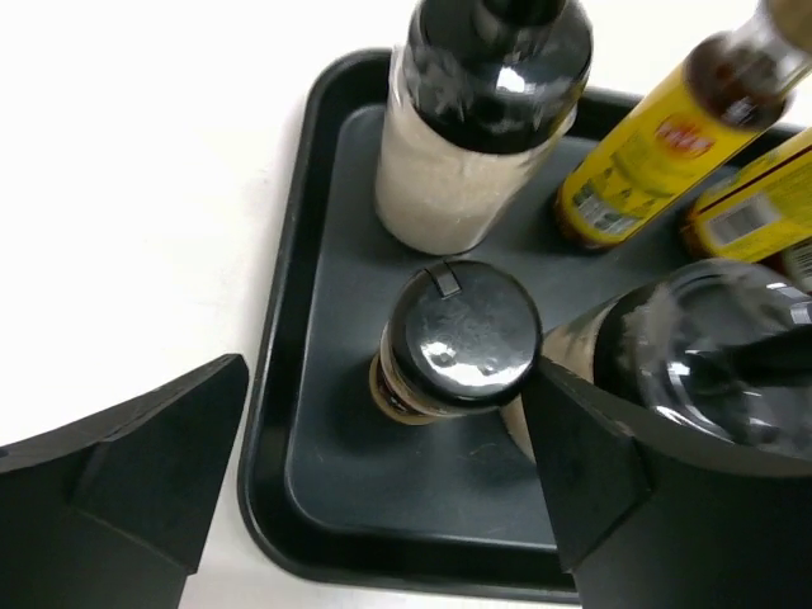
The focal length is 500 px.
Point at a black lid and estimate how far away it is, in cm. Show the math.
Location: (463, 324)
Opposite edges: (398, 302), (532, 364)
Size in the image = √((532 − 398)² + (364 − 302)²) = 148 px
True size ≈ 3.8 cm
Distance from the camera = focal length × true size ÷ size in the image = 500 × 3.8 ÷ 148 = 12.8 cm
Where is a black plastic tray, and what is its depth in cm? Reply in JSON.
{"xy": [357, 497], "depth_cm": 21.2}
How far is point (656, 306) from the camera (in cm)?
13.1
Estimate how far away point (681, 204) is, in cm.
27.1
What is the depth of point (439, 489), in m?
0.217
